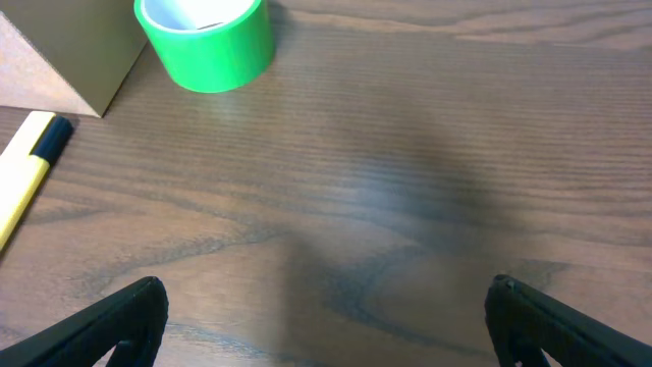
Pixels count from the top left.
Which way should the green tape roll slide to reach the farther side edge of the photo, right or left? Answer in JSON.
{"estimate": "right"}
With the picture turned half a revolution, where would the gripper lie relative to the green tape roll, right or left? Answer in JSON.
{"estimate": "left"}
